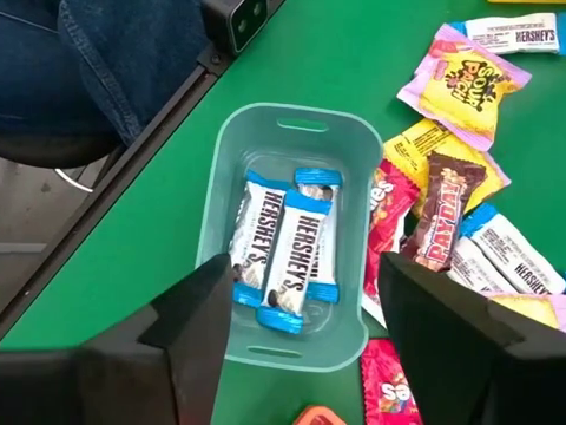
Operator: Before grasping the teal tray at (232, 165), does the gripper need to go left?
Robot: yes
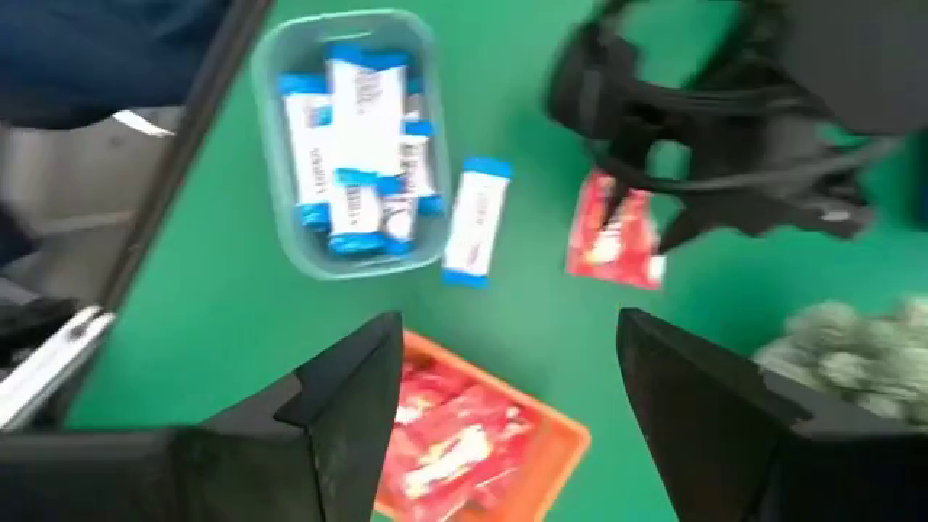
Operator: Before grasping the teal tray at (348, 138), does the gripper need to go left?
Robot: yes
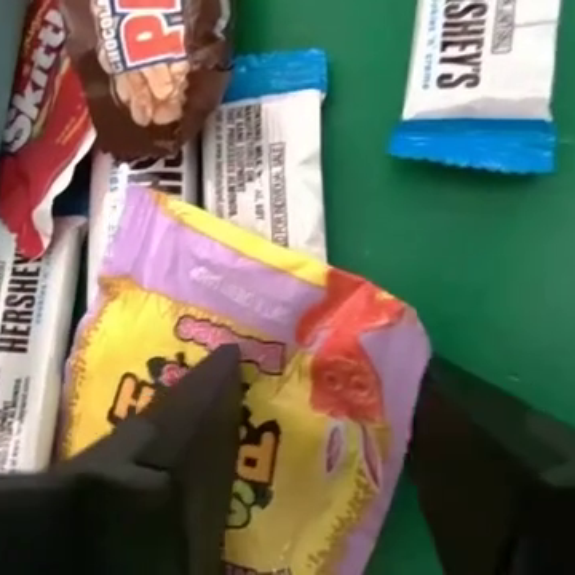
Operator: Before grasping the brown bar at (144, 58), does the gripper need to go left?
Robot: yes
